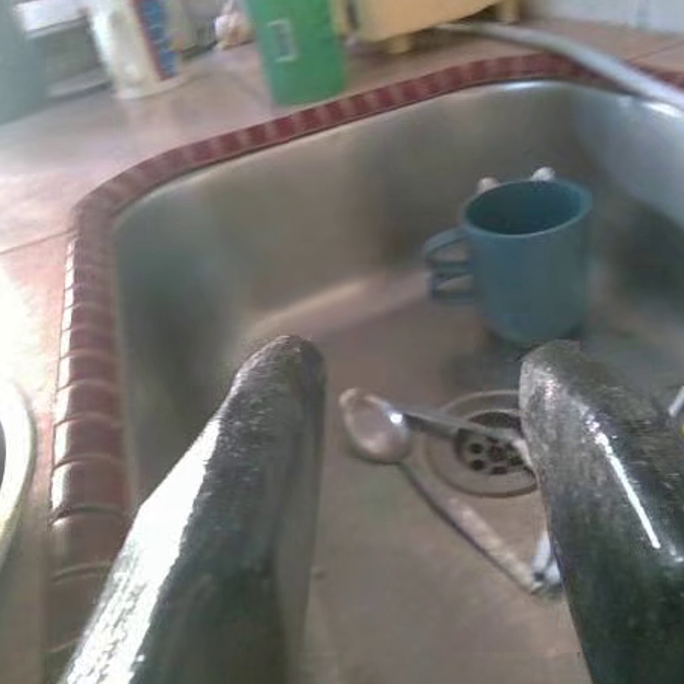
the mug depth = 0.39 meters
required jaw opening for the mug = 0.11 meters
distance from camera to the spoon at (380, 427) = 0.39 meters
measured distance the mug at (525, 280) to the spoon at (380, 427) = 0.13 meters
